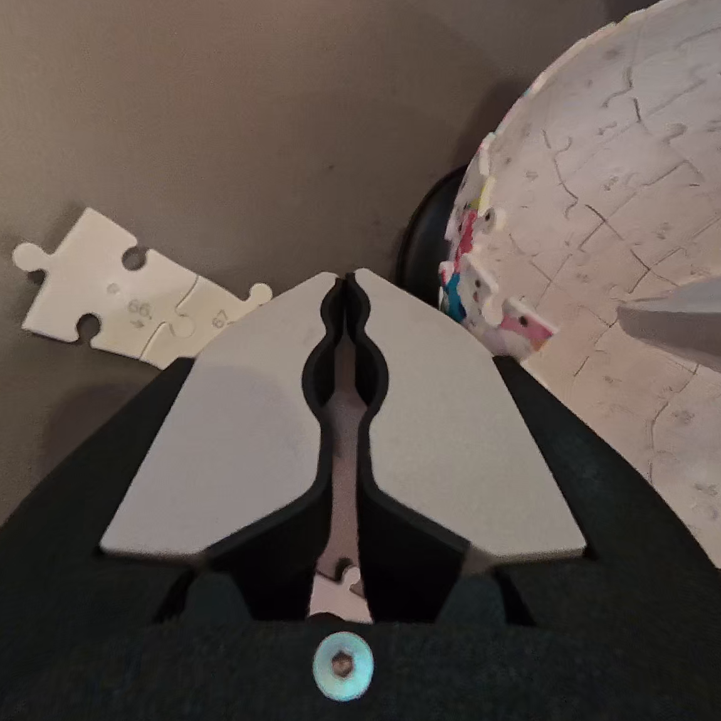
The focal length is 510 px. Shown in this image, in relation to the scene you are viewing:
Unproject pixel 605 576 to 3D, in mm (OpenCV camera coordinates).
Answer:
(29, 25, 64)

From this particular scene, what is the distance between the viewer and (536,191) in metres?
0.152

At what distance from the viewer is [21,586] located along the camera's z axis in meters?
0.061

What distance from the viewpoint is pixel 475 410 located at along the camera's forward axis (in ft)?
0.279

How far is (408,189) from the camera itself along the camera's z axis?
155mm

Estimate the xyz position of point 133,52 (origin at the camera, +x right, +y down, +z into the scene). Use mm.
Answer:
(-53, -72, 110)

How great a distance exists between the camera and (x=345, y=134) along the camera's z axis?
0.142 m

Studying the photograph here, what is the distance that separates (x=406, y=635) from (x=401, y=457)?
2.7 cm

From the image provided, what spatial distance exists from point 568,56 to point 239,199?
86mm

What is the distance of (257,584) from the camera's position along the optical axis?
7.3 centimetres

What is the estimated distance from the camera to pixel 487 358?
0.096 m

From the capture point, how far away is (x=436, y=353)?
97 mm

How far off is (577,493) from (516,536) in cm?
1.2

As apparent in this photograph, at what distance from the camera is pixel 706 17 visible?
11.4cm

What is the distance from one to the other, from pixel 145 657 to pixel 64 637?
1.2 centimetres

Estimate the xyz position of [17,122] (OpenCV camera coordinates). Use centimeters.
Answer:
(-7.2, -5.0, 10.1)
